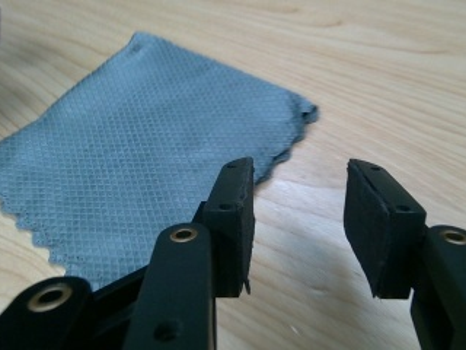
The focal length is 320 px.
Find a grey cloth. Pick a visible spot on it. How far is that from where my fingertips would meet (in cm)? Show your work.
Where the fingertips would meet: at (299, 193), depth ~ 11.2 cm
Grey cloth: at (102, 174), depth ~ 15.3 cm
Ahead = object depth - fingertip depth = 15.3 - 11.2 = 4.1 cm
Right of the fingertips ~ -9.3 cm
Down from the fingertips ~ -0.7 cm
Straight-line distance = sqrt(ahead**2 + right**2 + down**2) = sqrt(4.1**2 + (-9.3)**2 + (-0.7)**2) = 10.2 cm
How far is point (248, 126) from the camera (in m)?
0.161
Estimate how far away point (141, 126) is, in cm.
16.8
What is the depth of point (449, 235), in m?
0.067
